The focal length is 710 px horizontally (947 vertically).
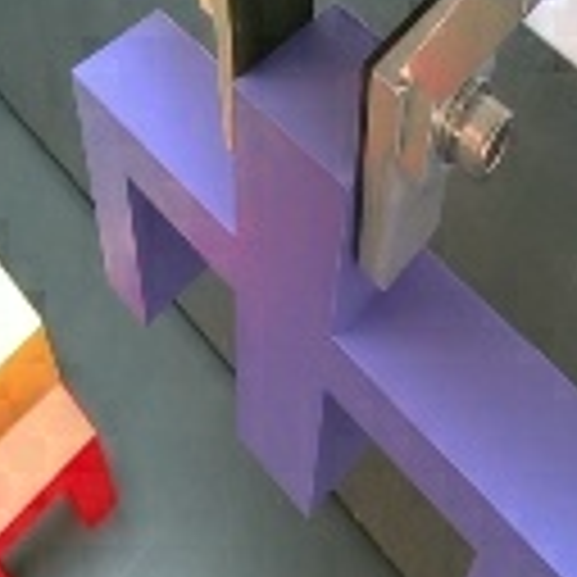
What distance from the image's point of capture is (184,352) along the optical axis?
441 mm

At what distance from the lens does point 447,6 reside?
0.11 metres

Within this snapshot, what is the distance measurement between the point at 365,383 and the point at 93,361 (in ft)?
1.03

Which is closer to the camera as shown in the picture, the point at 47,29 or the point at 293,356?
the point at 293,356

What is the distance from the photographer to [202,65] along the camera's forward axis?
19.3 centimetres

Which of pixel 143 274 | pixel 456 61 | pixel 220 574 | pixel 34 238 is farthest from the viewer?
pixel 34 238

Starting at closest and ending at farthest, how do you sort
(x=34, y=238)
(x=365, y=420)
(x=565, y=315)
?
(x=365, y=420)
(x=565, y=315)
(x=34, y=238)

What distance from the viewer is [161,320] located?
0.45 m

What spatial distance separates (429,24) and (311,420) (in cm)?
8.6

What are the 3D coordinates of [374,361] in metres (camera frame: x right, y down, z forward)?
(0.018, 0.012, 0.151)

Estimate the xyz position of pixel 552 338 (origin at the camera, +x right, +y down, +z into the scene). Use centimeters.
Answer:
(12.5, 1.8, 33.6)

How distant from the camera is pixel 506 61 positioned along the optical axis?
1.114 feet

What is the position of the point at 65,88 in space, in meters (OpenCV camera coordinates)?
(-0.151, -0.101, 0.484)

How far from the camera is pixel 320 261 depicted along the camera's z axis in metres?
0.14

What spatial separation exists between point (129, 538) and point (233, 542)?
5.8cm

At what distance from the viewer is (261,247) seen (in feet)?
0.52

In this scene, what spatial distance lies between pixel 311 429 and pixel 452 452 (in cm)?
4.8

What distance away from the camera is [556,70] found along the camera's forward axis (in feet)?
1.08

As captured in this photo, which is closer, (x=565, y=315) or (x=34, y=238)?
(x=565, y=315)

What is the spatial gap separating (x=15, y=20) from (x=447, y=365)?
44.8 cm

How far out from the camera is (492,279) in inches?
13.70

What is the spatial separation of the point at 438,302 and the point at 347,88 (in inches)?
1.68
